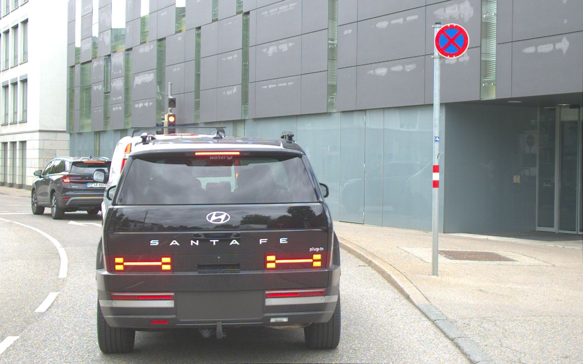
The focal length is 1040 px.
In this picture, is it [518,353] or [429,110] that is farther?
[429,110]

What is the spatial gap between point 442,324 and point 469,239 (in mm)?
10911

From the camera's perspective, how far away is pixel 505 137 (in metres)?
22.8

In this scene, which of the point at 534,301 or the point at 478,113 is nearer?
the point at 534,301

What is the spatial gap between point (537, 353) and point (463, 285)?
4.03 metres

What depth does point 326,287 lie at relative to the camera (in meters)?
7.41

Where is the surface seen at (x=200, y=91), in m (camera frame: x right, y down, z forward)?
(-3.04, -2.94, 35.51)

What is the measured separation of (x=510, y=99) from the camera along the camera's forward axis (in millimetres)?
20192

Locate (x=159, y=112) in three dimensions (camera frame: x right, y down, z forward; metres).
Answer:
(-4.93, -2.51, 39.50)

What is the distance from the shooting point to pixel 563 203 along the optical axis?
22890 millimetres

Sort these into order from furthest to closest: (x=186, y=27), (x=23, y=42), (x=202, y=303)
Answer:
1. (x=23, y=42)
2. (x=186, y=27)
3. (x=202, y=303)

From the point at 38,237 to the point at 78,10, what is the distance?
38559 mm

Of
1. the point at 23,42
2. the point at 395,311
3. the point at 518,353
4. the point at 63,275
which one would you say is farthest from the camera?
the point at 23,42

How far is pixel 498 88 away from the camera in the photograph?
68.3 ft

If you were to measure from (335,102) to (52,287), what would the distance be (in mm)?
14907

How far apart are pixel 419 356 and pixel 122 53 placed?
37.5m

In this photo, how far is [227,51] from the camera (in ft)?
109

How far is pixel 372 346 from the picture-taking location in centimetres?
858

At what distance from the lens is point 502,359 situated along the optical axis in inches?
308

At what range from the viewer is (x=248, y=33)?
3180cm

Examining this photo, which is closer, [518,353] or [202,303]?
[202,303]

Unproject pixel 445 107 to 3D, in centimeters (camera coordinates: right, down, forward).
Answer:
(336, -152, 2244)

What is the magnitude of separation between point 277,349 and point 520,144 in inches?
635
